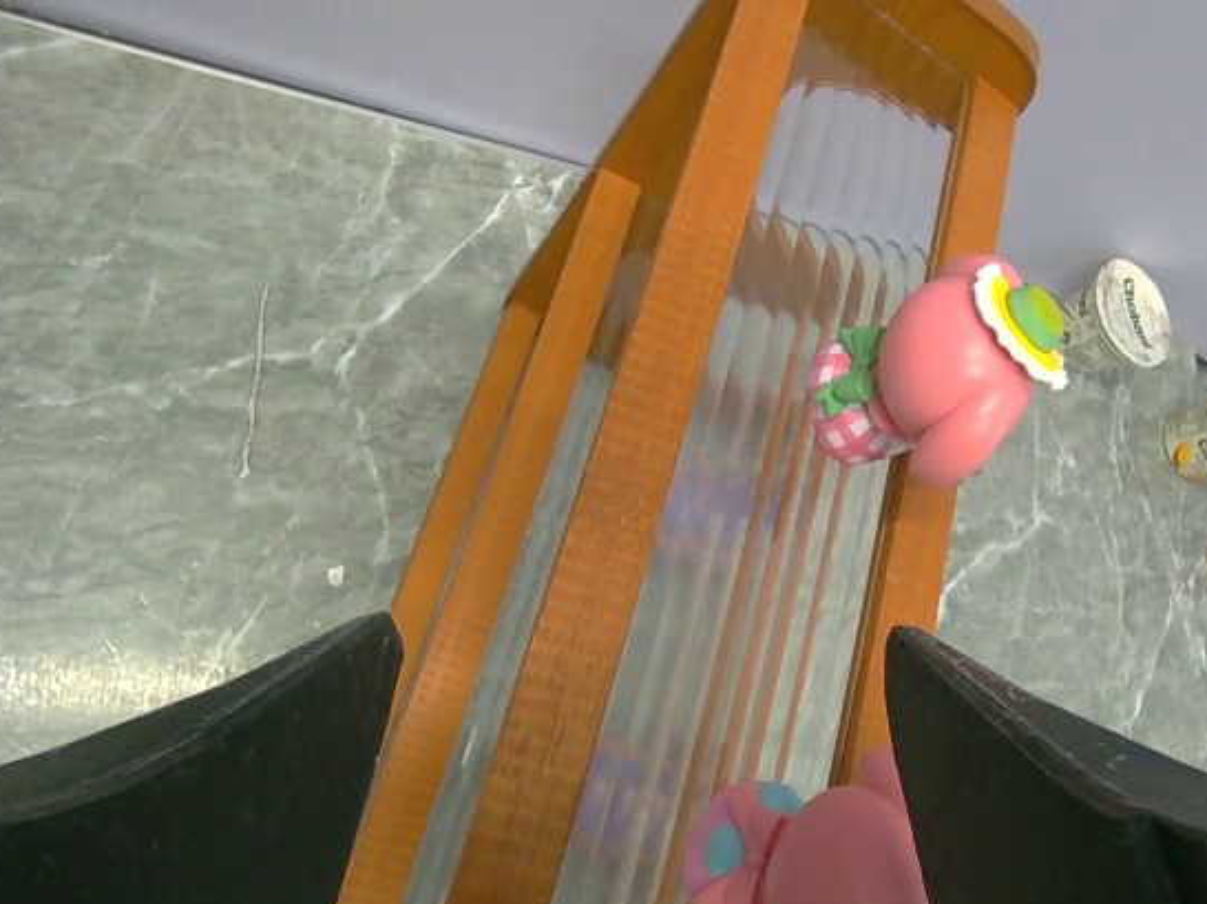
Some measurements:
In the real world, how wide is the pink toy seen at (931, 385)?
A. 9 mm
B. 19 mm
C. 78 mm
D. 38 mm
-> D. 38 mm
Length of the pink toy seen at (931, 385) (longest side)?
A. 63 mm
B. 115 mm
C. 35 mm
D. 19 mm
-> A. 63 mm
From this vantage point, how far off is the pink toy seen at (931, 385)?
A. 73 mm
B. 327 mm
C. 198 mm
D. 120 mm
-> C. 198 mm
